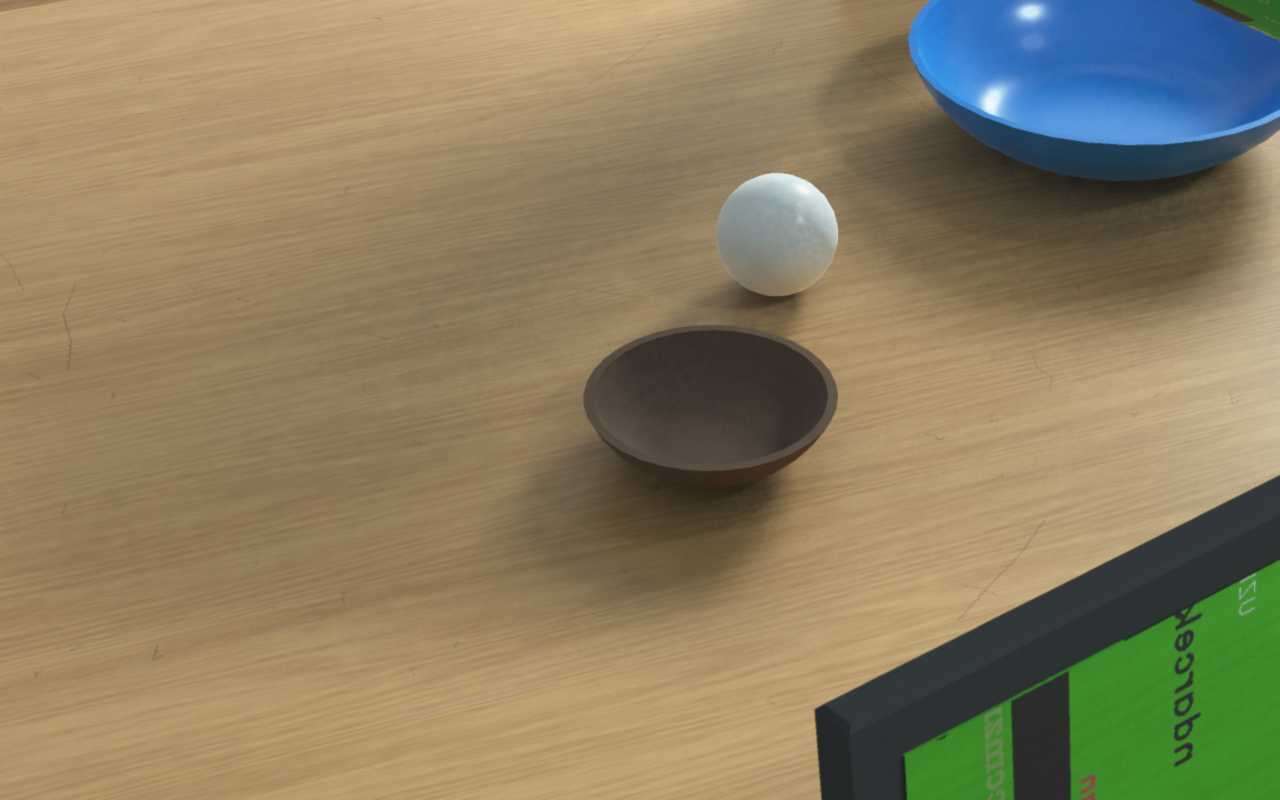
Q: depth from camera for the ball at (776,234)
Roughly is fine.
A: around 795 mm
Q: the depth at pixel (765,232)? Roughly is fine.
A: around 796 mm
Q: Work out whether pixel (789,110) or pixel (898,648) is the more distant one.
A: pixel (789,110)
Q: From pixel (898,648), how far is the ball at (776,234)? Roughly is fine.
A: around 171 mm
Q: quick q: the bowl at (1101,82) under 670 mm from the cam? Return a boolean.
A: false
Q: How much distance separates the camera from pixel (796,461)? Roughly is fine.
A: around 747 mm
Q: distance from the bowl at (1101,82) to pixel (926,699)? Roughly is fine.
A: around 611 mm
